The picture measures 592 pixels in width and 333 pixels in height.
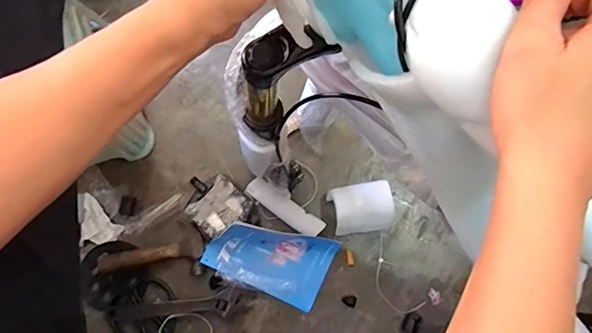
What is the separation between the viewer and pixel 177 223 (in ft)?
2.71

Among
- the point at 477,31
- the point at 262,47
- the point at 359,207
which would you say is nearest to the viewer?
the point at 477,31

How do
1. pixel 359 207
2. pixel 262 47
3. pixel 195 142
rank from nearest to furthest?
pixel 262 47 → pixel 359 207 → pixel 195 142

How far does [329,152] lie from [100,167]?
0.41 metres

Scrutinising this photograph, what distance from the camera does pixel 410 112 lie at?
342 millimetres

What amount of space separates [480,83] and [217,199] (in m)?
0.59

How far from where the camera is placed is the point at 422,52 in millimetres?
277

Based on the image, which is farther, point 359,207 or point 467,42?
point 359,207

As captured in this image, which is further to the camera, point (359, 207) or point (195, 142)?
point (195, 142)

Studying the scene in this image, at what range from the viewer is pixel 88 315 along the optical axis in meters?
0.79

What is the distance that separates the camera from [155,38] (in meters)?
0.28

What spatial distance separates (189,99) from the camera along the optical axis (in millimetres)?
881

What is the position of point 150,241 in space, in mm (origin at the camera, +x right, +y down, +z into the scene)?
(-260, 134, 824)

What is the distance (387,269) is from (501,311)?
2.010 ft

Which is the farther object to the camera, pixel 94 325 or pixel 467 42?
pixel 94 325

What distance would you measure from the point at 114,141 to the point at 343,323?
51.0cm

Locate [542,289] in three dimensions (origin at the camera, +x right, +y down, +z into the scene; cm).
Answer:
(11.8, 5.9, 21.9)

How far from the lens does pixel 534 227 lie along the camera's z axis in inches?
8.84

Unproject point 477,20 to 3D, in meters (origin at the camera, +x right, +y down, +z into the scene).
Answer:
(0.103, -0.083, 0.262)

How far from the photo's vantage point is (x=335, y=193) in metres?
0.80

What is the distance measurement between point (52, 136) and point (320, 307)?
0.63 meters

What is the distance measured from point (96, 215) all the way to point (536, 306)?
763 mm

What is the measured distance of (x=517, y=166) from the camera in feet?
0.78
